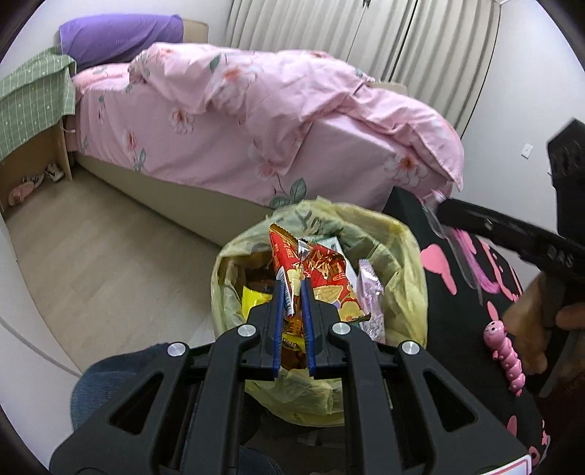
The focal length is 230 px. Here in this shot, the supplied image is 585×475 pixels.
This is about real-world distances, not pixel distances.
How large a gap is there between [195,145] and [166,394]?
0.654 metres

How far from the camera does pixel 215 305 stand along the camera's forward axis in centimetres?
17.3

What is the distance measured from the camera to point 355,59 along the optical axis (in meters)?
1.580

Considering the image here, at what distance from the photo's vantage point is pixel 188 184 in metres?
0.664

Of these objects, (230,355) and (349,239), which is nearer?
(230,355)

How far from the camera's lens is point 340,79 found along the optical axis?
17.52 inches

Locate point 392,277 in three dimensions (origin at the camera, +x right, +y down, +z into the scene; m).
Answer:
(0.125, 0.054, 0.250)

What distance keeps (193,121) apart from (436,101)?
2.153m

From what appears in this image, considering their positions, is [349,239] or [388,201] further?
[388,201]

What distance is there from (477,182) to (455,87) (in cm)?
103.3

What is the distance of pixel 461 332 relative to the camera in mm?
180

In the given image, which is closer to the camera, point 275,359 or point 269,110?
point 275,359

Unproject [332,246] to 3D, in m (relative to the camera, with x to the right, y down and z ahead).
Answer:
(0.051, 0.016, 0.264)

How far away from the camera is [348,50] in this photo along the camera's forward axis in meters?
1.554

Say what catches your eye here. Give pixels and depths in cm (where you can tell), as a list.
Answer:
- pink floral duvet (274, 91): 37.9 cm
- pink toy (506, 358)
- red snack wrapper (283, 249): 15.2 cm
- yellow trash bag (402, 256): 25.9 cm

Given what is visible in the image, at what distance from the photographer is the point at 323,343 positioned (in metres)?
0.072

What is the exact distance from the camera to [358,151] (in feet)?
1.497

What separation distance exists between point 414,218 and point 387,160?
17.3 centimetres
